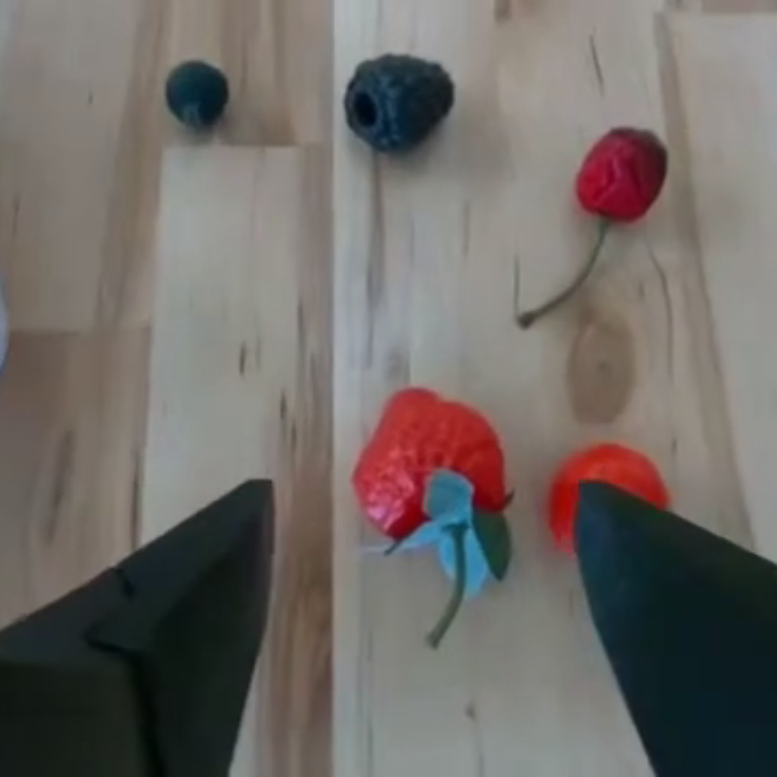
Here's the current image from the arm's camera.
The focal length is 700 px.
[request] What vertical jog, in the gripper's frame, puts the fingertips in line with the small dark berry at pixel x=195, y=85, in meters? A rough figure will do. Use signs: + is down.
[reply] -0.07
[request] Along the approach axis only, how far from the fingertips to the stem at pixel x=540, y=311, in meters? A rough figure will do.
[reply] 0.07
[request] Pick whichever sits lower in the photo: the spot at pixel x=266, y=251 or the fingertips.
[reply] The fingertips
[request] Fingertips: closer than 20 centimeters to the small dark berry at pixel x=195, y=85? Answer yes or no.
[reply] Yes
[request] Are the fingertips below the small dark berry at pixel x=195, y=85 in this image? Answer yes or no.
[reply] Yes
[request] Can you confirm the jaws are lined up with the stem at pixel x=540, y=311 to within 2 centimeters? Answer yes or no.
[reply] No
